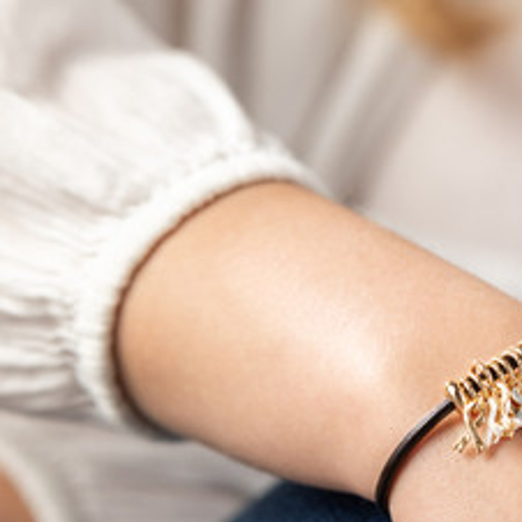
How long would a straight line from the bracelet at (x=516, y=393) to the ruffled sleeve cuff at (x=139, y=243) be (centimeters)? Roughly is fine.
Approximately 11 centimeters.

